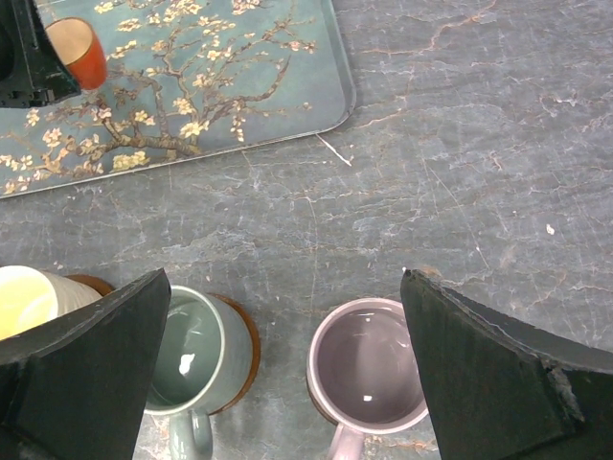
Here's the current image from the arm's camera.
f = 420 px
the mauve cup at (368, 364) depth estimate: 0.365 meters.
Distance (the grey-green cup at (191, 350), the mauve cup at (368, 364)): 0.164 meters.
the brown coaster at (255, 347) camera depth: 0.370 meters.
